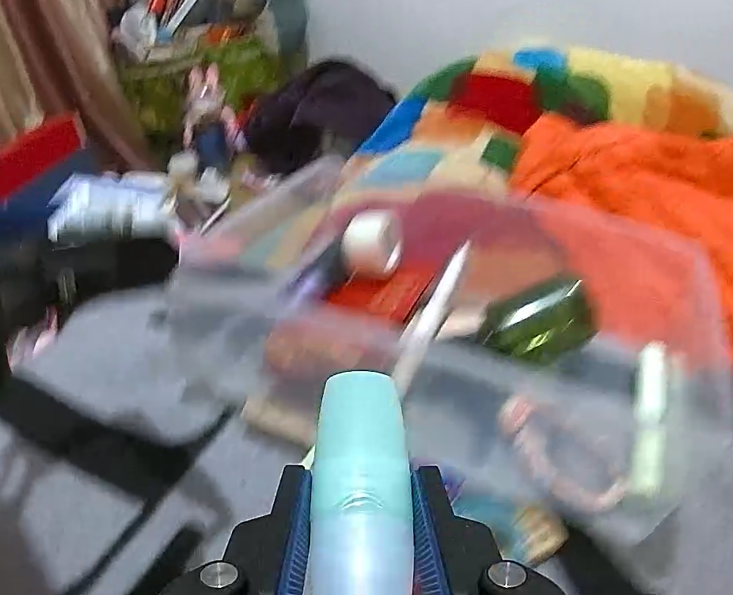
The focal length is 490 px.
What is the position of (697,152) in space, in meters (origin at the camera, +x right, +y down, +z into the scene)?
(0.399, -0.190, 0.477)

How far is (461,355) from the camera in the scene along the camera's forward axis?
0.168 meters

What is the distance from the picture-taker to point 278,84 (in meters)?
1.743

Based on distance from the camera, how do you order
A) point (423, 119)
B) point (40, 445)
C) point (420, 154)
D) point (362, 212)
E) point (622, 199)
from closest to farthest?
point (40, 445), point (362, 212), point (622, 199), point (420, 154), point (423, 119)

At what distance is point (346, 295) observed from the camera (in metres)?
0.305

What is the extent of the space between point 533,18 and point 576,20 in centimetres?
14.7

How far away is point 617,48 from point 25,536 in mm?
1785

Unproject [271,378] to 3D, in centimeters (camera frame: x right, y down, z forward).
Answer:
(-4.4, 3.7, 22.0)

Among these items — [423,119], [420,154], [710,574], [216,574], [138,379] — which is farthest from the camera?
[423,119]

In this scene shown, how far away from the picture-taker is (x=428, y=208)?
0.309 meters

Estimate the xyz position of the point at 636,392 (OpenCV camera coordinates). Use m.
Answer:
(0.153, 0.049, 0.242)

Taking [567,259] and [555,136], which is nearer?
[567,259]

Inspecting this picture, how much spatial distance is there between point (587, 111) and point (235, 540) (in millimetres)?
841

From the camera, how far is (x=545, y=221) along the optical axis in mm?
277

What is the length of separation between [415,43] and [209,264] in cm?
167.0

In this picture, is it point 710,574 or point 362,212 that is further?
point 362,212

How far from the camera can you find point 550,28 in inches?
54.31

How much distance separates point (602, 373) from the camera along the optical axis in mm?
259

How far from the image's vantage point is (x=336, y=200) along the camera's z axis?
0.339 metres

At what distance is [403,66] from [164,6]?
100.3 centimetres

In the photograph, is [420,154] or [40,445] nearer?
[40,445]

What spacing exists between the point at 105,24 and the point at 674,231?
2.075 meters

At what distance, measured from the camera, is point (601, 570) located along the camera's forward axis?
0.536 ft
